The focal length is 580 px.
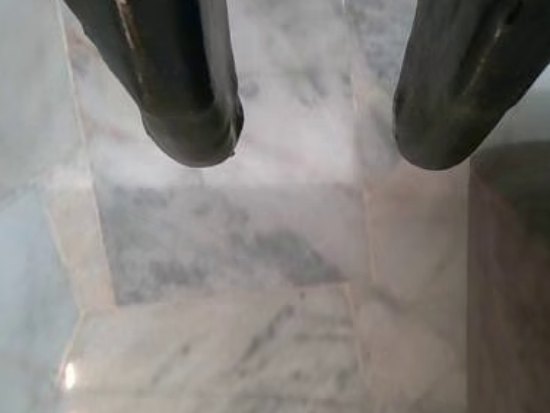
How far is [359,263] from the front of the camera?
2.295ft

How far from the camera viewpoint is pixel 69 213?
0.71 m

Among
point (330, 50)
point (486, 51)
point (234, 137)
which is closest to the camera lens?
point (486, 51)

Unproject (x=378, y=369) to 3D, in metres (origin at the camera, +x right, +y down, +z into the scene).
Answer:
(0.132, 0.205, 0.729)

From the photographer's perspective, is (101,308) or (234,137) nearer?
(234,137)

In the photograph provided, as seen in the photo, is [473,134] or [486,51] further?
[473,134]

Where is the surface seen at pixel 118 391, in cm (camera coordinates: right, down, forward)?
(-19.7, 23.5, 75.6)

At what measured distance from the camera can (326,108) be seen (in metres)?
0.66

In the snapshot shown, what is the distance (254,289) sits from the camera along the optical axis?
2.346 ft

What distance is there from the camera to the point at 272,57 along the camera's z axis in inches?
25.62

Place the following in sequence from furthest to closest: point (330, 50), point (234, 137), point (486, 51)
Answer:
point (330, 50), point (234, 137), point (486, 51)

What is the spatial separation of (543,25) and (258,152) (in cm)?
62.1

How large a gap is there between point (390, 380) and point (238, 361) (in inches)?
7.59

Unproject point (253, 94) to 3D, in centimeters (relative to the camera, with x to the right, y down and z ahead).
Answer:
(-2.4, -12.9, 66.2)

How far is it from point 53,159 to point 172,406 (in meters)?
0.34

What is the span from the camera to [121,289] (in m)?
0.73

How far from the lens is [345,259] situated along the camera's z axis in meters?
0.70

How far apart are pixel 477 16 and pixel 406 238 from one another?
0.64 meters

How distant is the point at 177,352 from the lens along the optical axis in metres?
0.74

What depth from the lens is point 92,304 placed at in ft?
2.40

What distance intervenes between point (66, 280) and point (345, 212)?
351 millimetres

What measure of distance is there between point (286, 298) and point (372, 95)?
266mm
